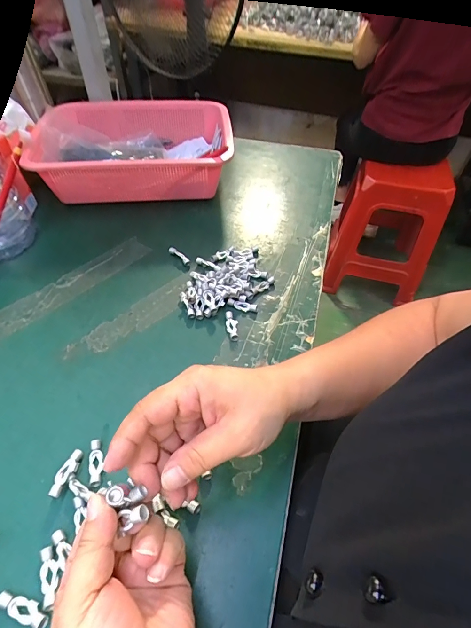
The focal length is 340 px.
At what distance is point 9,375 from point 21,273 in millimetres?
157

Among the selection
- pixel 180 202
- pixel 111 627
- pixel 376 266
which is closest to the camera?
pixel 111 627

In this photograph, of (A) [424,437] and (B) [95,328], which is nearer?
(A) [424,437]

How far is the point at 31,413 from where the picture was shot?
327mm

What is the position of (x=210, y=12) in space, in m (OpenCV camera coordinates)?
(-0.048, -0.572, 0.651)

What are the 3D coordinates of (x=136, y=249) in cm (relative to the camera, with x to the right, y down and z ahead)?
(-13.8, -9.0, 47.6)

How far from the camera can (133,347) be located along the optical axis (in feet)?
1.23

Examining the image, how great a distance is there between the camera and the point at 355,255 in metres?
1.35

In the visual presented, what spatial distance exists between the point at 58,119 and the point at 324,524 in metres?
0.65

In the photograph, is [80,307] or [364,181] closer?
[80,307]

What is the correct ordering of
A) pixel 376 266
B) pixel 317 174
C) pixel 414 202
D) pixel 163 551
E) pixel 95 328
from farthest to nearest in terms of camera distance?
1. pixel 376 266
2. pixel 414 202
3. pixel 317 174
4. pixel 95 328
5. pixel 163 551

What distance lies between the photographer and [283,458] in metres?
0.30

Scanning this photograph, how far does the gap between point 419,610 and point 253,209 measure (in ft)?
1.62

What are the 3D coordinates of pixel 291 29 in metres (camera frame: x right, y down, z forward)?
(0.166, -0.839, 1.012)

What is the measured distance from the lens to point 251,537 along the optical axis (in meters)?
0.26

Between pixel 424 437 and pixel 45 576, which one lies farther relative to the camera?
pixel 45 576

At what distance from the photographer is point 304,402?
0.25 metres

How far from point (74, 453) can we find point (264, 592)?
0.602 feet

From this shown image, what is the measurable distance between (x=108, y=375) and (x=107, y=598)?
0.681 feet

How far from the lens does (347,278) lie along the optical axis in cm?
135.4

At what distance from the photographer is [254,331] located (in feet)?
1.27

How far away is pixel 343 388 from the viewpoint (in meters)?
0.27

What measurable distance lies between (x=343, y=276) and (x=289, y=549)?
3.881 ft
